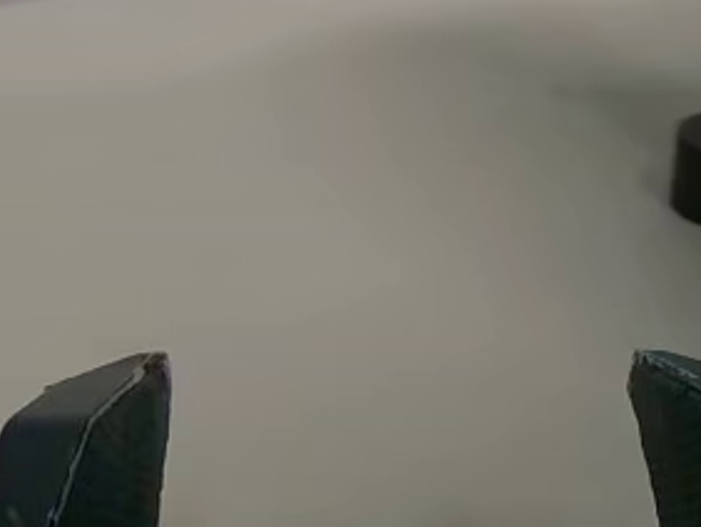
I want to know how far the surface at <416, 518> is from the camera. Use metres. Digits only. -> 0.142
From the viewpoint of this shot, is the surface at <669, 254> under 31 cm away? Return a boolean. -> true
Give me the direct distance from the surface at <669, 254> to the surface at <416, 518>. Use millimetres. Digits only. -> 103
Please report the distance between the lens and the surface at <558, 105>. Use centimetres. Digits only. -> 27.8
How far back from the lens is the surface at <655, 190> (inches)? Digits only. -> 9.4
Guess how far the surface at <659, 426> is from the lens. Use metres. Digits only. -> 0.098
